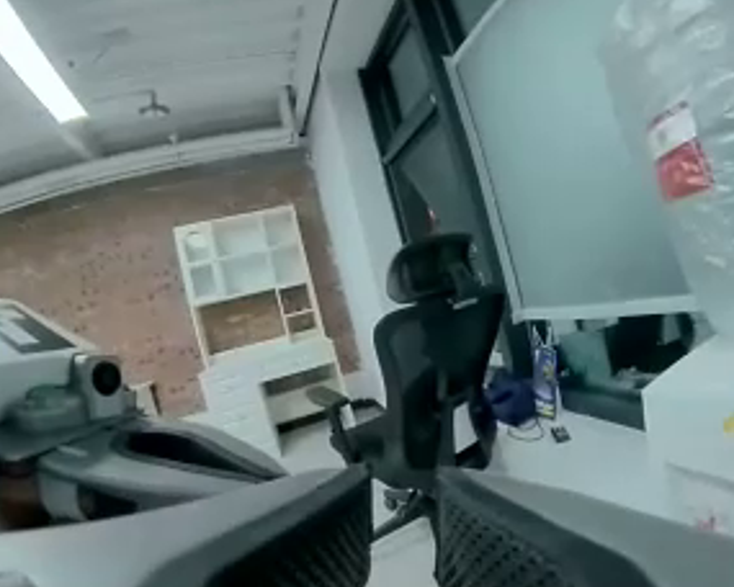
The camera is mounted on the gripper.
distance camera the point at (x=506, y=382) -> 5.0 ft
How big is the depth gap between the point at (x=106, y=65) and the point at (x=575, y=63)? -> 3.6 ft
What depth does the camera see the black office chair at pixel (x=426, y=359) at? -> 3.6 ft
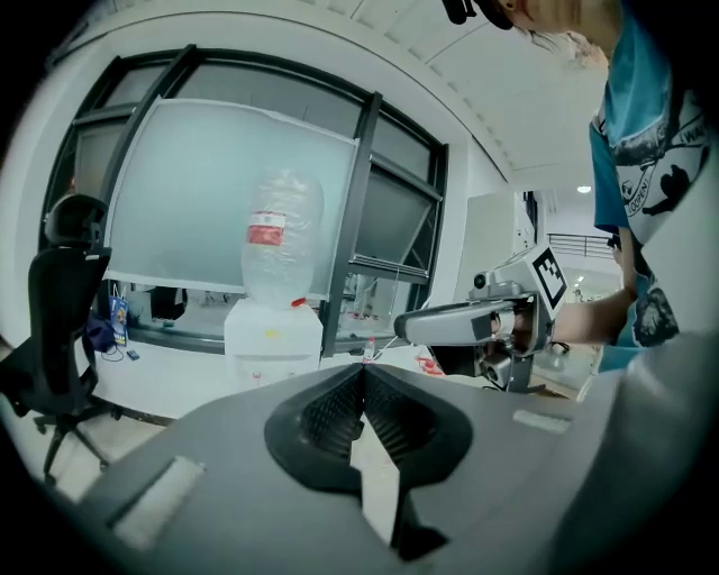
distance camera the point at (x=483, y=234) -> 3.7 ft
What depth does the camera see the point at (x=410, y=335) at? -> 0.4 ft
